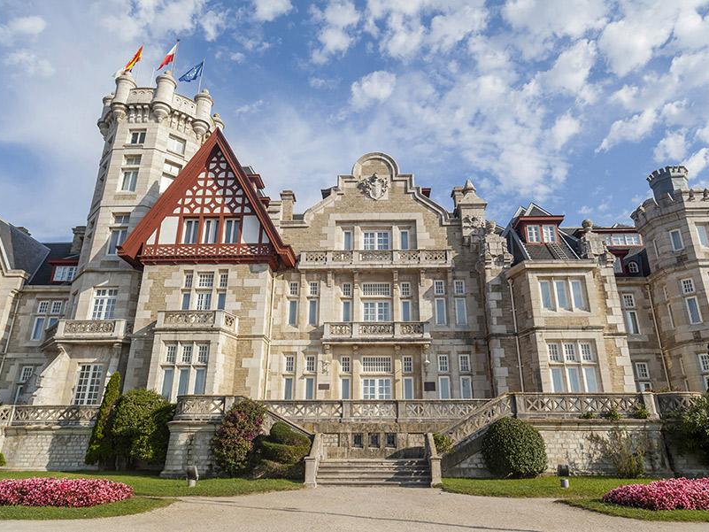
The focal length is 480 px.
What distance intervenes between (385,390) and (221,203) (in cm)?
1423

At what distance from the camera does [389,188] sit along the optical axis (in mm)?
30133

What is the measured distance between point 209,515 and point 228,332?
44.9 ft

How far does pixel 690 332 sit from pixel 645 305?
10.4 feet

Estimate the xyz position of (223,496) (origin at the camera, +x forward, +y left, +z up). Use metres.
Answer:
(14.49, 3.90, -6.86)

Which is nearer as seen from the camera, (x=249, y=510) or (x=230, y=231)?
(x=249, y=510)

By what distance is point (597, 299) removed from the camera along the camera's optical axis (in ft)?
80.9

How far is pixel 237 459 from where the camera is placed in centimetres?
1797

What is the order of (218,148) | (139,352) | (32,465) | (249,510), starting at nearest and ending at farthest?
1. (249,510)
2. (32,465)
3. (139,352)
4. (218,148)

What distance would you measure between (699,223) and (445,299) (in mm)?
15150

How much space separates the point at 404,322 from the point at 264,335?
24.3 ft

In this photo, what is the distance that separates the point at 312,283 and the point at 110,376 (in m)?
11.4

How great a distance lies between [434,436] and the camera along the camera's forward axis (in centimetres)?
1789

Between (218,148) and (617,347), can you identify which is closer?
(617,347)

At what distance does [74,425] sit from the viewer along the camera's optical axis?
21.8 m

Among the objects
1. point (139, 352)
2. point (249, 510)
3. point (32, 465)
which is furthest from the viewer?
point (139, 352)

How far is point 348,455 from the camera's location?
62.1ft

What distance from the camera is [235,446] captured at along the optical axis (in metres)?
18.1

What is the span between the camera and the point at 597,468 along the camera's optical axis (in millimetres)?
17330

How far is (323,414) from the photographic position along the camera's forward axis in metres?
20.0

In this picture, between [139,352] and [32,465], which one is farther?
[139,352]

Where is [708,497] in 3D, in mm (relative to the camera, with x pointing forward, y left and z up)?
(11721, -8721, -5712)

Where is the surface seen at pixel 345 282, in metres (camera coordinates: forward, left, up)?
(28.00, 0.50, -0.98)
